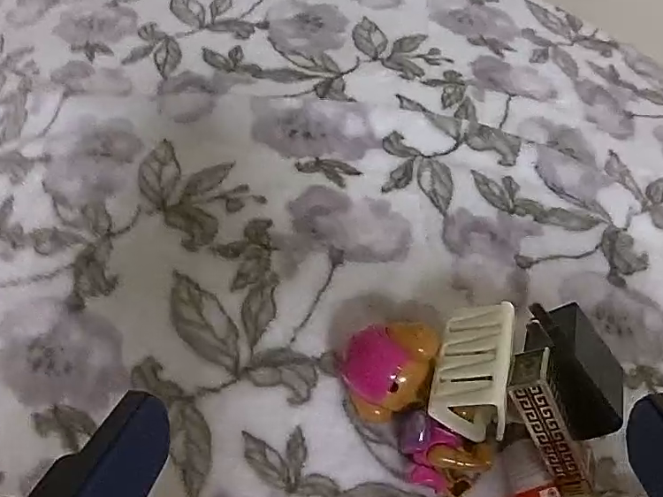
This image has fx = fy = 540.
(1) To tow the gold patterned box located at (x=552, y=439) closer to the centre of the photo, which side of it should the rope be tied to, right or left?
Solution: Left
(2) With the camera turned upside down around its lens axis, which side of the cream hair clip located at (x=473, y=372) would the black cube located at (x=579, y=368) be on, left or right?
Solution: Left
(3) Where should a highlight box go to cover the cream hair clip located at (x=473, y=372), left or right?
Solution: Right
(4) Would turning the camera right reduce the error in centring the black cube located at (x=579, y=368)?
Solution: Yes
